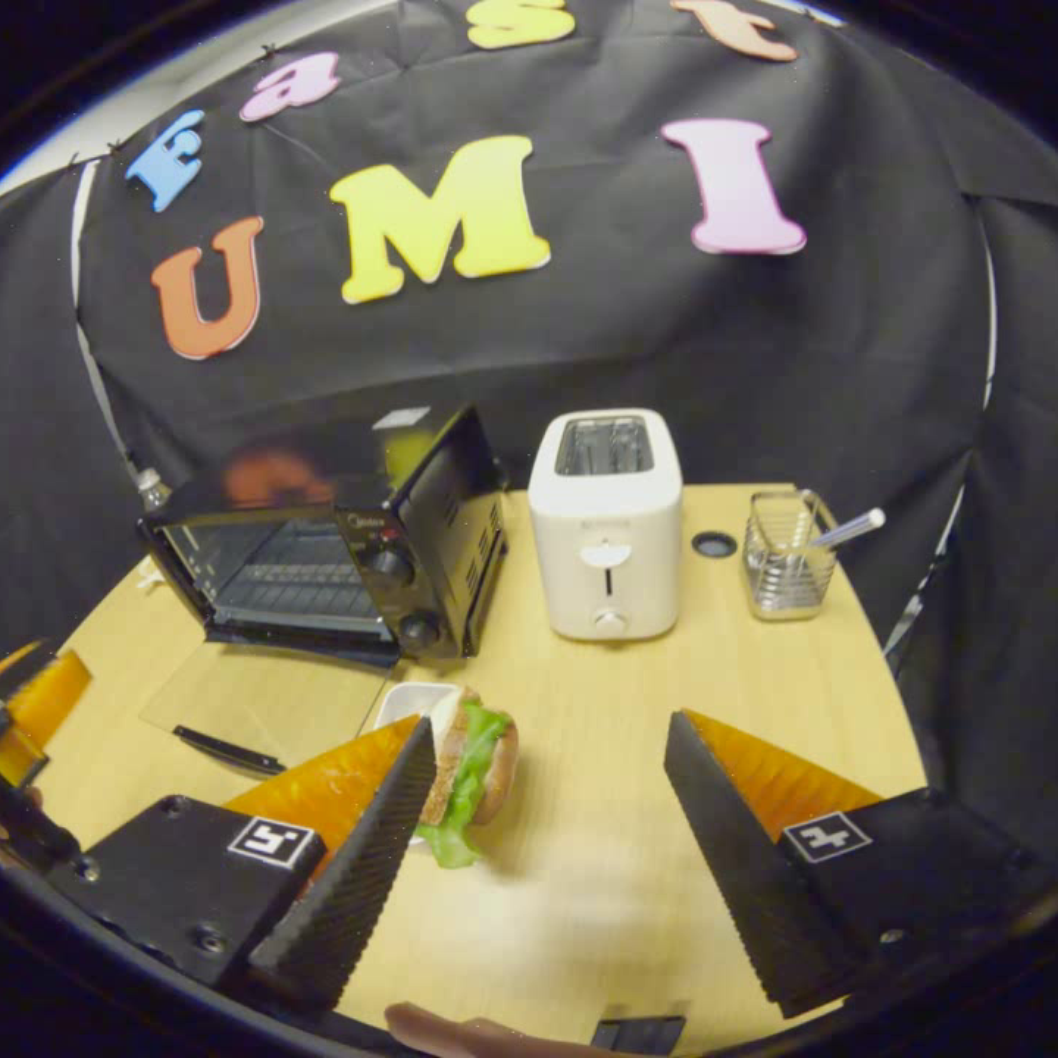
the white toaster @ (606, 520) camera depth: 14.4 inches
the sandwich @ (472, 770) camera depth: 9.0 inches
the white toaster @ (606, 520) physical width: 4.7 inches
